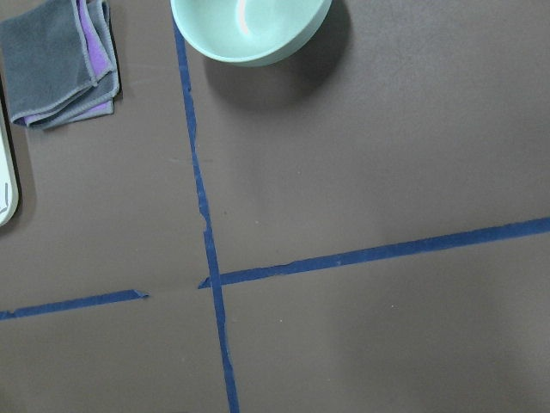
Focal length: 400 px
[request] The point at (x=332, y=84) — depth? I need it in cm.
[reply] The camera is 32.6 centimetres from the point at (x=332, y=84).
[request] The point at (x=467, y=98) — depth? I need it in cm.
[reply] The camera is 29.1 centimetres from the point at (x=467, y=98).
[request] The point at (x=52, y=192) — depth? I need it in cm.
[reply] The camera is 43.0 centimetres from the point at (x=52, y=192).
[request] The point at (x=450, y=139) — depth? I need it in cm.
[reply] The camera is 29.4 centimetres from the point at (x=450, y=139).
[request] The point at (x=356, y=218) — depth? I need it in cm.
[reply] The camera is 31.5 centimetres from the point at (x=356, y=218).
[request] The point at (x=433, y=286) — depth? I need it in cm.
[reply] The camera is 29.4 centimetres from the point at (x=433, y=286).
